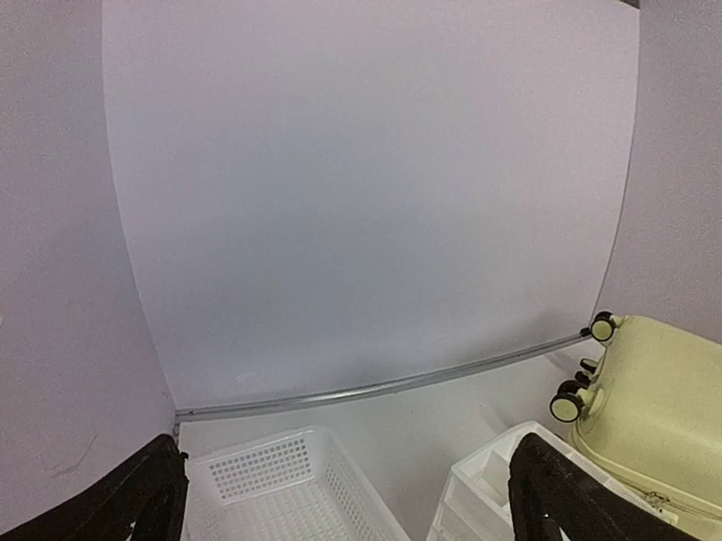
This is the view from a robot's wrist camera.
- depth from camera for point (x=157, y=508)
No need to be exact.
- approximately 8 centimeters
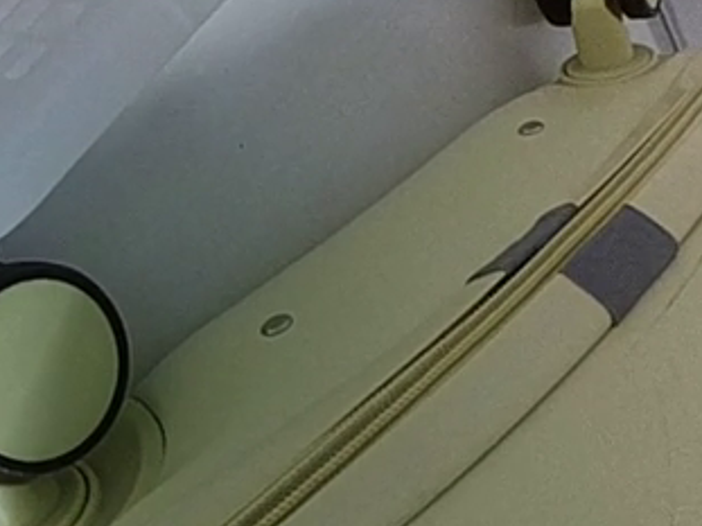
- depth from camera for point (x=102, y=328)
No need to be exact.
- approximately 18 centimeters
